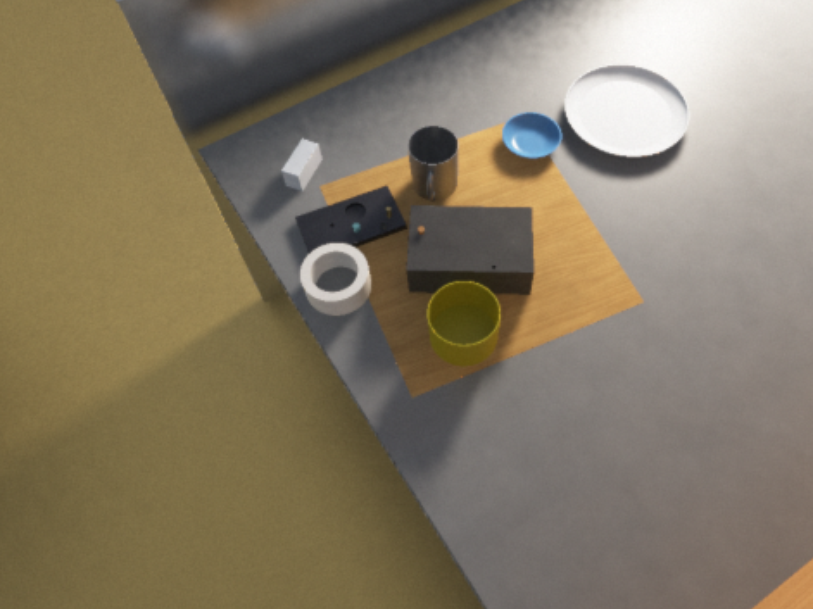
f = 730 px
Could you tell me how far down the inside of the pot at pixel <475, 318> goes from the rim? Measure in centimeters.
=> ~7.3 cm
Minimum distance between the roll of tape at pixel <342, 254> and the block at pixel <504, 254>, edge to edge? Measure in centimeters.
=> ~6.3 cm
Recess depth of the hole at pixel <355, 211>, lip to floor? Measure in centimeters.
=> ~0.7 cm
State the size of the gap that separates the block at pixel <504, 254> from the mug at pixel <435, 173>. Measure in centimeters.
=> ~3.2 cm
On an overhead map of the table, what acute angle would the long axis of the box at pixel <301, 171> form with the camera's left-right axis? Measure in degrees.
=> ~67 deg
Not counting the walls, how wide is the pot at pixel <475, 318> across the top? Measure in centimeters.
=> ~10.6 cm
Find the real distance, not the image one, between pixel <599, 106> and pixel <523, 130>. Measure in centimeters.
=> ~15.8 cm
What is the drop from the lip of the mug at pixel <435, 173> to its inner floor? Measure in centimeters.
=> ~9.7 cm
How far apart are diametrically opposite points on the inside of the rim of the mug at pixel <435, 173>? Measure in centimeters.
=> ~8.2 cm
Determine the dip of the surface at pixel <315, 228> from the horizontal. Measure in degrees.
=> ~0 deg
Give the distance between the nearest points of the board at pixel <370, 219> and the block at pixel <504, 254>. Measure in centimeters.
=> ~1.1 cm
